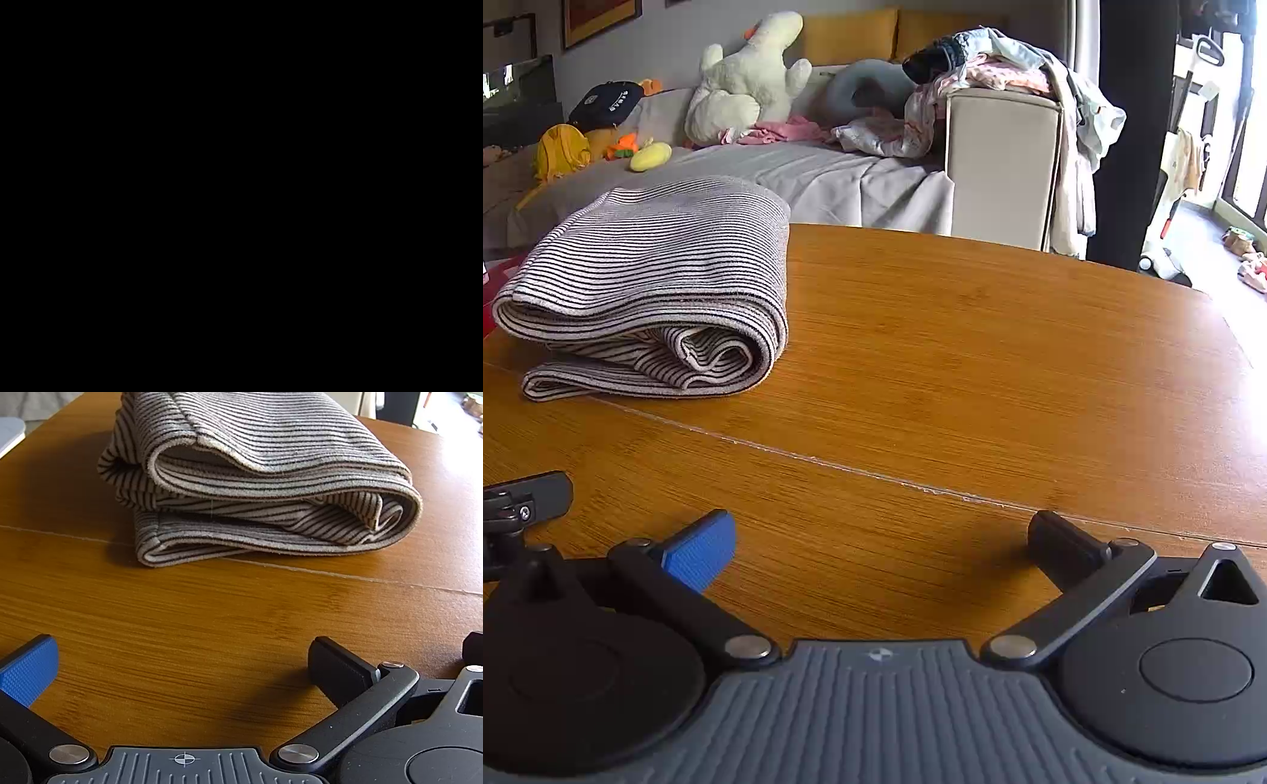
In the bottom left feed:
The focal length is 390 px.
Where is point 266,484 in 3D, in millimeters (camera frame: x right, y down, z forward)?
(12, -47, 175)

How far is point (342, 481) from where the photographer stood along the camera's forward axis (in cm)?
18.2

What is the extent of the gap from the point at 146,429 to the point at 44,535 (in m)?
0.098

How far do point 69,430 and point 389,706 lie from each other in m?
0.334

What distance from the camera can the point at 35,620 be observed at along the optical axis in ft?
0.522

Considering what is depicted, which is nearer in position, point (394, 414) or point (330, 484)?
point (330, 484)

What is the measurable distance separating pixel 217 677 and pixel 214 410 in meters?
0.124

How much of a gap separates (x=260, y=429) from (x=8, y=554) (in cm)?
15.3

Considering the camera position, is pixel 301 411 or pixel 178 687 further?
pixel 301 411

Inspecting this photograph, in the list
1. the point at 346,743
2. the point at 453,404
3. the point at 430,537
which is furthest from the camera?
the point at 453,404

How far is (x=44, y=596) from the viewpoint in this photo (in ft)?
0.557

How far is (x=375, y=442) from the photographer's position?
210 mm

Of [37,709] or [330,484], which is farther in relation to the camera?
[330,484]

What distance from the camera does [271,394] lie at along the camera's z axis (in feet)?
0.715

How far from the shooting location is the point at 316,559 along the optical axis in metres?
0.211

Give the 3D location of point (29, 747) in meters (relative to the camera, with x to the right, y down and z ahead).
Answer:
(-0.039, 0.032, 0.062)

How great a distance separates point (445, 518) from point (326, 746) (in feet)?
0.814

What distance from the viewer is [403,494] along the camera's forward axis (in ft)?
0.640

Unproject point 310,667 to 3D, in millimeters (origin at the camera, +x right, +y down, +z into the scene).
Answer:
(28, 32, 151)

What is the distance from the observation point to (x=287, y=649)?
167 mm

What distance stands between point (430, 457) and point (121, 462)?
0.307 metres

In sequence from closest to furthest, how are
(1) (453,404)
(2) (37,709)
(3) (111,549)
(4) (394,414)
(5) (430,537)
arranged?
(2) (37,709), (3) (111,549), (5) (430,537), (4) (394,414), (1) (453,404)

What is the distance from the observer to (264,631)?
0.173 meters
